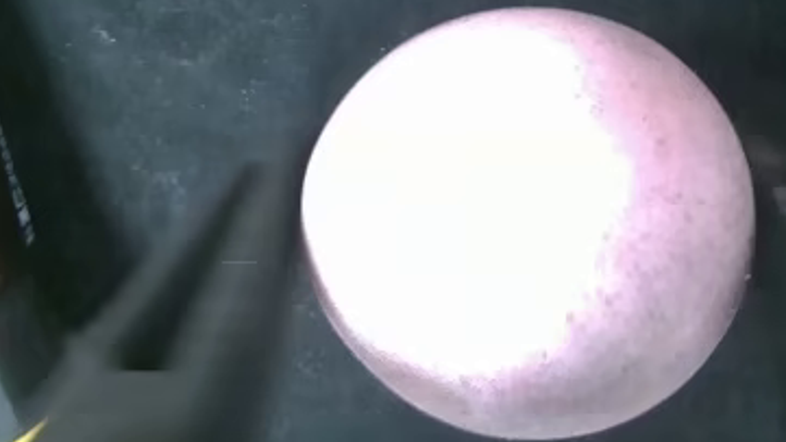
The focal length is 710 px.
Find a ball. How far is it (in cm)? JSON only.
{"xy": [525, 190], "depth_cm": 8.3}
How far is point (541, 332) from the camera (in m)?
0.082
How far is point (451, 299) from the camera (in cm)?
8.4
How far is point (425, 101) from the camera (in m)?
0.089
